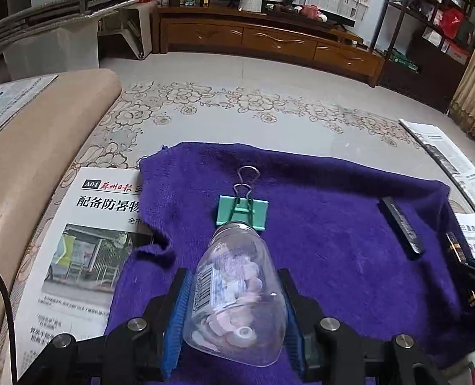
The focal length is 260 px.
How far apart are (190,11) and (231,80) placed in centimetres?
70.5

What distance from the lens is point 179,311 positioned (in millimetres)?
84

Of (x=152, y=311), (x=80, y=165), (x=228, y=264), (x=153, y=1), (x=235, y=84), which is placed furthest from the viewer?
(x=153, y=1)

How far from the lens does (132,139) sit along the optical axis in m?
0.299

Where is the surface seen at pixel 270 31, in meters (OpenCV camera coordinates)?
(0.249, -1.192, 1.617)

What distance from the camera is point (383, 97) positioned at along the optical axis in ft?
5.764

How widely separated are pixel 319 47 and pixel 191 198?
1965mm

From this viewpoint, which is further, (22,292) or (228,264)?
(22,292)

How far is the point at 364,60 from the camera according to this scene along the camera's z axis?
1716 mm

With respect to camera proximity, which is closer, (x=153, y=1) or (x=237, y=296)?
(x=237, y=296)

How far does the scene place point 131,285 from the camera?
142 mm

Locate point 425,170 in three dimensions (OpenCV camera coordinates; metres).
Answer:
(0.319, -0.043, 0.350)

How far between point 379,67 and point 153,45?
1814 millimetres

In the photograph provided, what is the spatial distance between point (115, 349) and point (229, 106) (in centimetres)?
36.6

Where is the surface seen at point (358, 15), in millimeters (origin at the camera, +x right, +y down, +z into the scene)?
(973, -1456, 1553)

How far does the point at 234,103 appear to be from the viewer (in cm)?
38.5

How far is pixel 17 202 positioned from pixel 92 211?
0.080 metres

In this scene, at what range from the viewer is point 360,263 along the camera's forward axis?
0.689 feet

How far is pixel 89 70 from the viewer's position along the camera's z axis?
0.347 metres

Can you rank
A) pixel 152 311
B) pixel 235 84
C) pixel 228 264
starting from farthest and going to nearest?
pixel 235 84
pixel 228 264
pixel 152 311

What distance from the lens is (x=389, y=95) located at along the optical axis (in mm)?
1832

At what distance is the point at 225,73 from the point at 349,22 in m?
1.186

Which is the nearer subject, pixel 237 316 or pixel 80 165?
pixel 237 316
